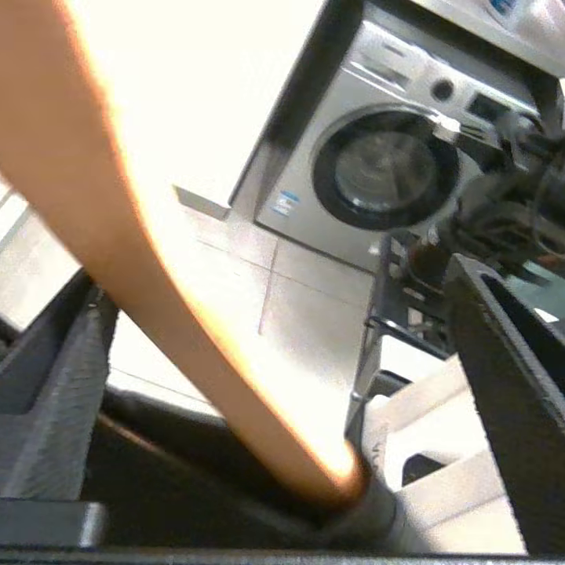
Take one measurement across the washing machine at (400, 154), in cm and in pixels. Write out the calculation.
True size ≈ 74.9 cm
Edge pixels: (344, 261), (457, 47)
Apparent size = √((457 - 344)² + (261 - 47)²) = 242 px
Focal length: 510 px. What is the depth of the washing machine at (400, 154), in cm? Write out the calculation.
Distance from the camera = focal length · true size / apparent size = 510 · 74.9 / 242 = 157.8 cm
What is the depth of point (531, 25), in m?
1.374
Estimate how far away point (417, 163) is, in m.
1.455
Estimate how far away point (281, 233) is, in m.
1.841
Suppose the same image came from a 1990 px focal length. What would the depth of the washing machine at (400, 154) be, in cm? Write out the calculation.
Distance from the camera = focal length · true size / apparent size = 1990 · 74.9 / 242 = 615.9 cm
